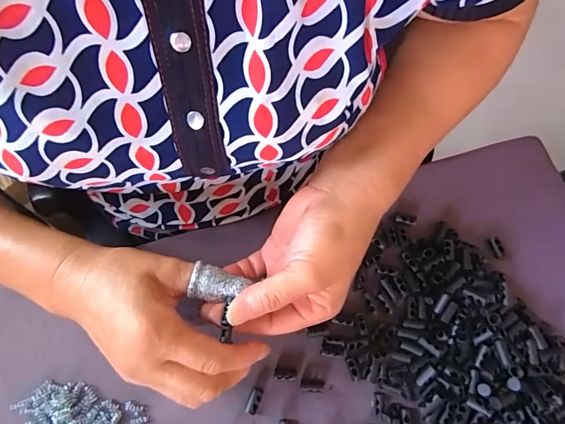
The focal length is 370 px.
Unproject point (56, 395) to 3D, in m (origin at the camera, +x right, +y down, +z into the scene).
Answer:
(-0.176, 0.143, 0.281)

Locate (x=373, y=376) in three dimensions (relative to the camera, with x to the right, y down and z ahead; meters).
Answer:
(0.071, 0.130, 0.297)

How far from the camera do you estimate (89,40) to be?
0.611 feet

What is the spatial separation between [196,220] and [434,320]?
21.4 cm

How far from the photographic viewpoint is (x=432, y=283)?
31.3 cm

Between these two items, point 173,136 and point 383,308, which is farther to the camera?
point 383,308

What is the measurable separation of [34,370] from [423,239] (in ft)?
1.117

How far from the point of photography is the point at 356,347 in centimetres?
30.0

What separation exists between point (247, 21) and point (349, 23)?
0.052 meters

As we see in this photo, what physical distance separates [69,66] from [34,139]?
0.162 ft

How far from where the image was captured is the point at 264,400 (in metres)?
0.290

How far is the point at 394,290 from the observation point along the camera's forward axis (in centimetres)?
31.6

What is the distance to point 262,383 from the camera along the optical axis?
0.962ft

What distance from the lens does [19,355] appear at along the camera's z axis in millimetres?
293

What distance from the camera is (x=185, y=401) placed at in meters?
0.236

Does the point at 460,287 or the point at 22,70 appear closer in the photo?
the point at 22,70

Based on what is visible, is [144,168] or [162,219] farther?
[162,219]

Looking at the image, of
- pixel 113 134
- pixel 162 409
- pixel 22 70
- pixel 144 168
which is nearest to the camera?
pixel 22 70

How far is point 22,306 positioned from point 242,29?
0.285 metres

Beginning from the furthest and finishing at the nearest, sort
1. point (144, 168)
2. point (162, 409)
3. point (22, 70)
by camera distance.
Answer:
point (162, 409) → point (144, 168) → point (22, 70)

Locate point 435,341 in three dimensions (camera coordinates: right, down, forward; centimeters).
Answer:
(12.1, 10.3, 30.2)

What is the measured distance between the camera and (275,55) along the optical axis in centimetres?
19.6

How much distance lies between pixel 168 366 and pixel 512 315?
0.264 m
